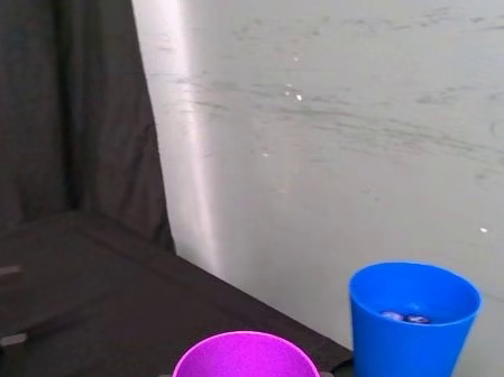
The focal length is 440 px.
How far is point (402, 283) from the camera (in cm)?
25.4
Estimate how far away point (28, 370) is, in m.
0.458
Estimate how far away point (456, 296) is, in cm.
23.3
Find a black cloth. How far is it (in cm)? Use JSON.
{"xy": [109, 306], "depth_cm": 55.5}
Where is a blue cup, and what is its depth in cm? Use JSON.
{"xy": [406, 359], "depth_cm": 21.3}
